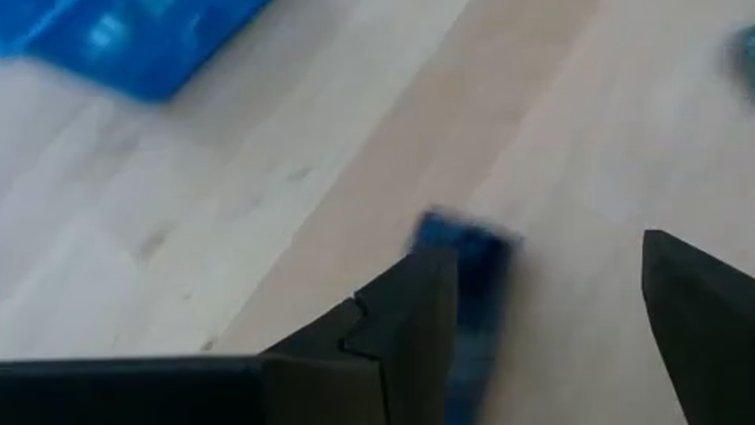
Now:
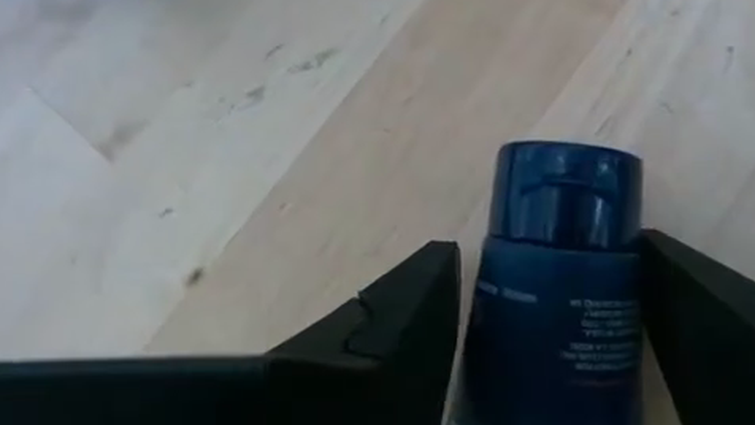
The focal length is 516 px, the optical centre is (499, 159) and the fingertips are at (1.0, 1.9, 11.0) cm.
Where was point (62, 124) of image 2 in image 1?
[108, 235]
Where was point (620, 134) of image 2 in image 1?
[520, 216]
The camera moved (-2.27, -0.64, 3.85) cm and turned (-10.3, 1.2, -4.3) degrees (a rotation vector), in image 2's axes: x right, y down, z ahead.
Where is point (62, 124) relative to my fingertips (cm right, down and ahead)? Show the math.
Match in image 1: (108, 235)
Lens distortion: small
With the camera's turn undone = (108, 235) rotated by (10.3, -1.2, 4.3) degrees = (92, 112)
Parallax in x = 92 - 62 = 30 px
Pixels from centre = 92 - 499 = -407 px
Depth = (focal length · move right - pixels from centre · move ahead) / parallax = (516 · (-2.27) - (-407) · 3.85) / 30 = (-1171.32 - (-1566.95)) / 30 = 395.63 / 30 = 13.2 cm
Right of the camera = (x - centre x) · depth / focal length = (62 - 499) · 13.2 / 516 = -11.2 cm
Down from the camera = (y - centre y) · depth / focal length = (124 - 159) · 13.2 / 516 = -0.9 cm
Offset = (right, down, depth) - fingertips = (-11.2, -0.9, 13.2) - (1.0, 1.9, 11.0) = (-12.2, -2.8, 2.2) cm
Between the fingers? no
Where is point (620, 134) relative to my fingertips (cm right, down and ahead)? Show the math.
Match in image 1: (520, 216)
Lens distortion: small
With the camera's turn undone = (520, 216) rotated by (10.3, -1.2, 4.3) degrees = (508, 124)
Parallax in x = 508 - 620 = -112 px
Pixels from centre = 508 - 499 = 9 px
Depth = (focal length · move right - pixels from centre · move ahead) / parallax = (516 · (-2.27) - 9 · 3.85) / (-112) = (-1171.32 - 34.65) / (-112) = -1205.97 / (-112) = 10.8 cm
Right of the camera = (x - centre x) · depth / focal length = (620 - 499) · 10.8 / 516 = 2.5 cm
Down from the camera = (y - centre y) · depth / focal length = (134 - 159) · 10.8 / 516 = -0.5 cm
Offset = (right, down, depth) - fingertips = (2.5, -0.5, 10.8) - (1.0, 1.9, 11.0) = (1.5, -2.4, -0.2) cm
Between the fingers? no
